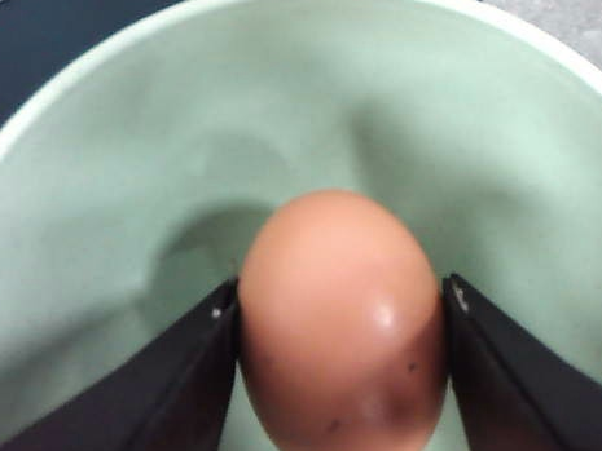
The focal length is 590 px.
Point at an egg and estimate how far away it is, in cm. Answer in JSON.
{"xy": [345, 349], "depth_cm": 9.8}
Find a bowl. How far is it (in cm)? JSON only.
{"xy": [122, 194], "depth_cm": 12.1}
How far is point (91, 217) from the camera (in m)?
0.117
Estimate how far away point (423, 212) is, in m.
0.146
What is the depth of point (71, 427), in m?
0.075
